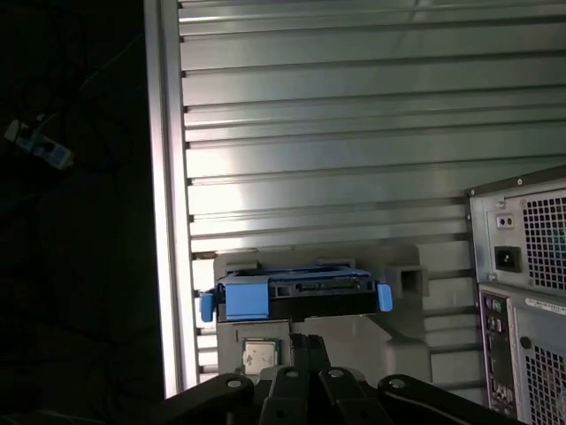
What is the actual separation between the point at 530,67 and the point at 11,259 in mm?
1436

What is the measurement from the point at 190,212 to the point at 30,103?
3.889 feet

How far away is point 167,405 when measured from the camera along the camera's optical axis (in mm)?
92

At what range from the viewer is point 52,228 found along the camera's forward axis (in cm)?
116.3

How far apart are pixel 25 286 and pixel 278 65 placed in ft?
3.97

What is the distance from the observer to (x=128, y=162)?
1.19 meters

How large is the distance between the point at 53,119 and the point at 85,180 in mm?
238

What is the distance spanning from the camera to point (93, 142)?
1.19 metres

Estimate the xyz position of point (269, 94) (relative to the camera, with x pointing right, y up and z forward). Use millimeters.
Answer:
(-15, 134, 382)

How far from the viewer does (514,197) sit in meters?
0.32

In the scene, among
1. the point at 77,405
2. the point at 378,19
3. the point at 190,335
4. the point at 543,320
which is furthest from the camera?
the point at 77,405

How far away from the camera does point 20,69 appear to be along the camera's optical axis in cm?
119.4

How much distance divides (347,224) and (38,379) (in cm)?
128.3

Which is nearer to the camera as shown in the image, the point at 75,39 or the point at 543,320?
the point at 543,320

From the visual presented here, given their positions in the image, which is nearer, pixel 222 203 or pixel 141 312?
pixel 222 203

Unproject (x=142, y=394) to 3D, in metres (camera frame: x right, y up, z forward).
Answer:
(-0.470, -0.593, 1.161)

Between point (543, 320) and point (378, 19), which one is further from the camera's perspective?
point (378, 19)

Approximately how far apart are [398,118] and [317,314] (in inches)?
10.27

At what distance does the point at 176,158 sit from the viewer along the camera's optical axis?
1.228ft

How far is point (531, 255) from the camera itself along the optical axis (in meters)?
0.30

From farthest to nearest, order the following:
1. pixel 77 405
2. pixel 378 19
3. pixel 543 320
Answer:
pixel 77 405 → pixel 378 19 → pixel 543 320

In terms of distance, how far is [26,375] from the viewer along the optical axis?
114.4 centimetres

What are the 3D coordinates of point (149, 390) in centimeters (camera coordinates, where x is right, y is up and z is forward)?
(-44.6, -58.2, 116.2)
